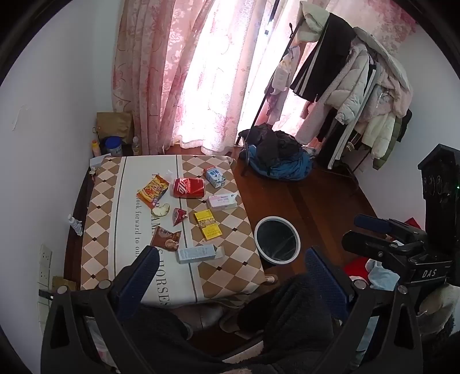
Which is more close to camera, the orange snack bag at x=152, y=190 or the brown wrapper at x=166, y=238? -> The brown wrapper is nearer the lens.
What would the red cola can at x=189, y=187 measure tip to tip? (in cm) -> I'd say 10.6 centimeters.
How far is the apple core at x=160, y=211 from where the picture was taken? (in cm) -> About 54.7 centimeters from the camera.
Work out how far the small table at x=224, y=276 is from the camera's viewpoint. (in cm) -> Somewhere near 47.6 centimeters.
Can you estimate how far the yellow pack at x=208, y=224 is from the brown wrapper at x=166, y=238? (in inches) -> They're about 5.5 inches apart.
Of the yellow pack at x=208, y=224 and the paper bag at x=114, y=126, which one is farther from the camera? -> Farther: the paper bag
